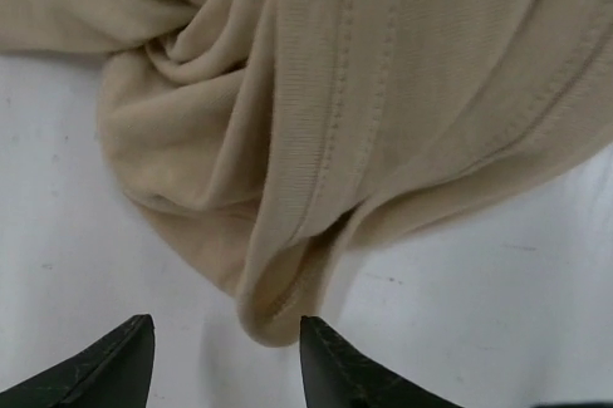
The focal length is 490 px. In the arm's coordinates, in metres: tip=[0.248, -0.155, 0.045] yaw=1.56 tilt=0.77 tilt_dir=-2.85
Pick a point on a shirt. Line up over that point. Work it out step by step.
Shirt: at (364, 91)
Where the gripper would land: (240, 313)
Error right in the picture ≈ 0.041 m
Error up in the picture ≈ 0.061 m
Picture right, in the arm's axes = (cos(yaw), sin(yaw)) = (cos(1.56), sin(1.56)) = (0.011, 1.000)
Picture up, in the arm's axes = (-sin(yaw), cos(yaw)) = (-1.000, 0.011)
Move = error right × picture right + error up × picture up = 0.041 × (0.011, 1.000) + 0.061 × (-1.000, 0.011) = (-0.061, 0.042) m
Goal = tip + move = (0.248, -0.155) + (-0.061, 0.042) = (0.187, -0.113) m
Length of the move = √((-0.061)² + 0.042²) = 0.074 m
Lined up already (within 0.02 m)? 0.074 ≥ 0.02, so no
